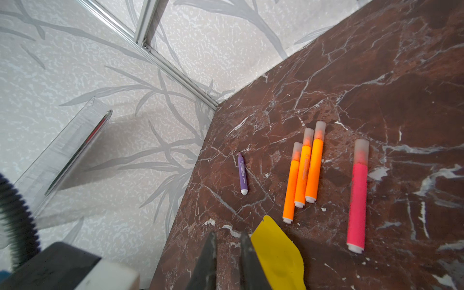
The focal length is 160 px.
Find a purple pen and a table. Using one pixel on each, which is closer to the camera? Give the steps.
Purple pen: pixel (242, 176), depth ≈ 37.8 cm
Table: pixel (376, 75), depth ≈ 26.2 cm
Depths: 26.2 < 37.8
Answer: table
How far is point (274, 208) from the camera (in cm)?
29.0
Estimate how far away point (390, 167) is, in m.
0.198
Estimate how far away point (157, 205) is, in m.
0.604
